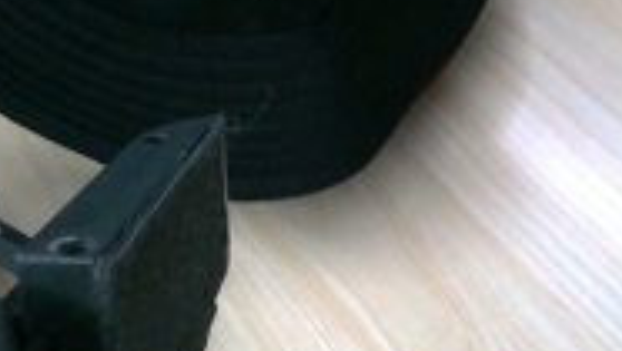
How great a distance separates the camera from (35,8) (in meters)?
0.27

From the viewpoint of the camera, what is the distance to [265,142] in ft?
0.86

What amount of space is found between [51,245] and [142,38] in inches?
7.78

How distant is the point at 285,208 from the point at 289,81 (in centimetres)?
10.0

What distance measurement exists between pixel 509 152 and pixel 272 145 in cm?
11.1

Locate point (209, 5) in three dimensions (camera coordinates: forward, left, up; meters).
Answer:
(0.237, 0.032, 0.055)

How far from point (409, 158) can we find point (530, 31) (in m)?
0.09

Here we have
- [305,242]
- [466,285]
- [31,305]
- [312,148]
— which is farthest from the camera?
[305,242]

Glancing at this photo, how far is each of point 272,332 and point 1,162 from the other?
0.20 metres

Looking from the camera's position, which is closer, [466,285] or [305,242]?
[466,285]

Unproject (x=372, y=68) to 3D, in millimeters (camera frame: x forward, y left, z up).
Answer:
(267, -24, 40)

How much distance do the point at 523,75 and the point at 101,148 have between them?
18.6 cm

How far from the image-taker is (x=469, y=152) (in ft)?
1.04

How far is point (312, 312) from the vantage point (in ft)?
1.02

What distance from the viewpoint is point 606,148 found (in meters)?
0.29

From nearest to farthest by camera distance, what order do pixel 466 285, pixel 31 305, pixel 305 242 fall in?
pixel 31 305, pixel 466 285, pixel 305 242

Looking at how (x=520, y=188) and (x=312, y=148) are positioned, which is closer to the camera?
(x=312, y=148)

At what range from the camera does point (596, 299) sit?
0.27 meters

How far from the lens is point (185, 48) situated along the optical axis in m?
0.25

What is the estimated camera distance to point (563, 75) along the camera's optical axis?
319 millimetres

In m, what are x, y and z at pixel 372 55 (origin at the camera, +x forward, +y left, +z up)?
(0.266, -0.024, 0.045)

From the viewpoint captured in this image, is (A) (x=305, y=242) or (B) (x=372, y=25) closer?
(B) (x=372, y=25)

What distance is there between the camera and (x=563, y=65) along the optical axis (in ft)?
1.06
